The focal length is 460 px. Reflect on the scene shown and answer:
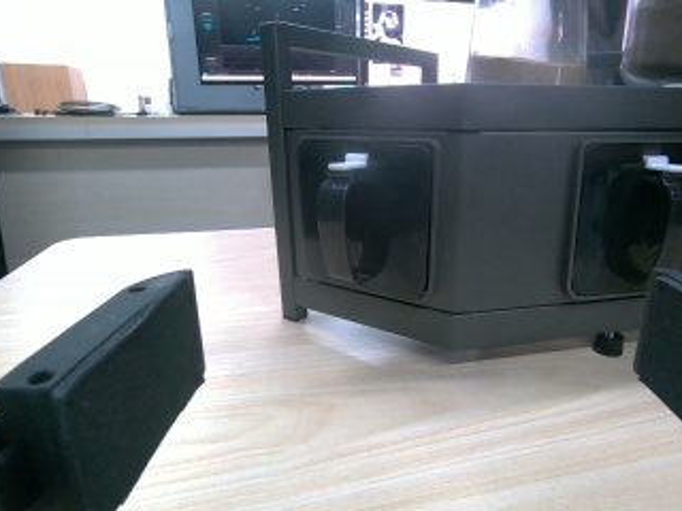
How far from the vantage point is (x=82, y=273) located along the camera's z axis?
399 mm

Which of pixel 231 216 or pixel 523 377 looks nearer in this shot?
pixel 523 377

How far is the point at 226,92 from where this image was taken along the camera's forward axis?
5.987 ft

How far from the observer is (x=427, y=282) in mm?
223

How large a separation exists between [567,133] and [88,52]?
3.92m

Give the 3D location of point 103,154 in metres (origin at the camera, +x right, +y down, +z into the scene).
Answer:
(-0.722, -0.309, 1.463)

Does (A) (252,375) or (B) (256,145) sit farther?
(B) (256,145)

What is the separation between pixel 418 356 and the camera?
0.806ft

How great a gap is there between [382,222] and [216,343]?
4.67 inches

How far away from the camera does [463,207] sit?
0.21 meters

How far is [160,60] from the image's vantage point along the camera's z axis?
331.5 centimetres

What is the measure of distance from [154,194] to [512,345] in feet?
4.86

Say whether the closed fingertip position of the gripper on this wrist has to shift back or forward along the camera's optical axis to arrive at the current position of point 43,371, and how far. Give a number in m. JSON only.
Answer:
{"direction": "back", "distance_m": 0.050}

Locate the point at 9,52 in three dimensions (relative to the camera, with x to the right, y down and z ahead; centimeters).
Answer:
(-229.4, -141.5, 337.0)

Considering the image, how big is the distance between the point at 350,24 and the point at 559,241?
72.44 inches

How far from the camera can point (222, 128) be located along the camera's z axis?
1511mm

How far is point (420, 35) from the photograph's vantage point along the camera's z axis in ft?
5.96

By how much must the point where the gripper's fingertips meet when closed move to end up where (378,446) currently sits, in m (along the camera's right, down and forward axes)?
(-0.003, 0.065, 0.064)

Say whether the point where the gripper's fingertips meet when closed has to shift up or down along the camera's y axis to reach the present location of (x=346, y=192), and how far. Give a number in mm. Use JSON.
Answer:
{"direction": "up", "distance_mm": 35}

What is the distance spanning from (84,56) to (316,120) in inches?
151.67

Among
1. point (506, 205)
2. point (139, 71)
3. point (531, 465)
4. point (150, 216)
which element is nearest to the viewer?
point (531, 465)

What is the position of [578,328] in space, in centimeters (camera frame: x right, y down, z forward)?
(12.5, 3.9, 23.5)

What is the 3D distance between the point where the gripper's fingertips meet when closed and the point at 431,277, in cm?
11.2

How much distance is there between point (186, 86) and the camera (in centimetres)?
180.1

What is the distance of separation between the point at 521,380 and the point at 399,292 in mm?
72

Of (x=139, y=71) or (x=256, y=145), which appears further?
(x=139, y=71)

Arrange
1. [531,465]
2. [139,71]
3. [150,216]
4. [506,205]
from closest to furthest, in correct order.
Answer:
[531,465] → [506,205] → [150,216] → [139,71]
